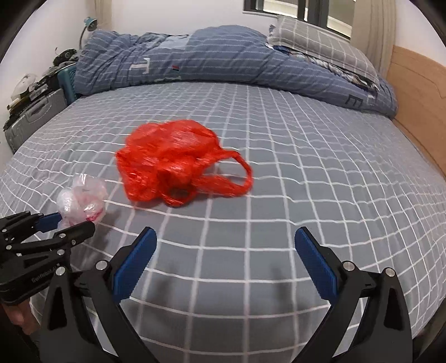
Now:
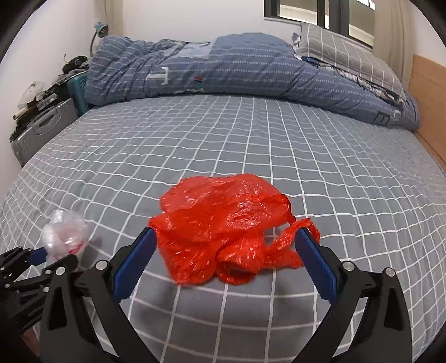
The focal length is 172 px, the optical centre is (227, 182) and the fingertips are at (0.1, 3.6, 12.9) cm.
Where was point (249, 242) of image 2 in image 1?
[180, 160]
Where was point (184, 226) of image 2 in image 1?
[137, 152]
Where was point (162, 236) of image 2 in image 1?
[121, 159]
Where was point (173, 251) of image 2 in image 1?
[128, 171]
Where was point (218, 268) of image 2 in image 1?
[160, 187]
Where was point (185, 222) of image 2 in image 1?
[137, 149]
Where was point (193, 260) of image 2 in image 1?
[141, 177]
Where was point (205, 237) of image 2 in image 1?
[152, 162]
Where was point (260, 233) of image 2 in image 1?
[189, 154]
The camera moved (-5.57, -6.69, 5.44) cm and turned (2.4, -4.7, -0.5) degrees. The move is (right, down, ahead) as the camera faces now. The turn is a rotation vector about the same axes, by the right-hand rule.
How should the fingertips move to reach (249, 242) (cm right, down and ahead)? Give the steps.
Match in image 1: (180, 160)
Lens distortion: small
Corrected for the turn = (180, 160) rotated by (-2.4, 4.7, 0.5) degrees = (195, 167)
Disparity in y = 167 - 242 = -75 px
Pixels from centre = 167 - 182 = -15 px
Depth = (focal length * move down - pixels from centre * move ahead) / disparity = (172 * (-6.69) - (-15) * 5.44) / (-75) = (-1150.68 - (-81.6)) / (-75) = -1069.08 / (-75) = 14.3 cm
Right of the camera ~ 1.9 cm
Down from the camera ~ 5.3 cm
From the fingertips = (right, down, depth) - fingertips = (1.9, 5.3, 14.3) - (0.1, 3.6, 12.9) = (1.8, 1.7, 1.4) cm
Would closing now pinch that exact spot? no
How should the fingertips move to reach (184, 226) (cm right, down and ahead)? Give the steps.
Match in image 1: (137, 152)
Lens distortion: too large to triangulate
Estimated depth ~ 14.0 cm
Right of the camera ~ -3.6 cm
Down from the camera ~ 3.7 cm
From the fingertips = (right, down, depth) - fingertips = (-3.6, 3.7, 14.0) - (0.1, 3.6, 12.9) = (-3.7, 0.1, 1.1) cm
Would closing now pinch that exact spot? maybe
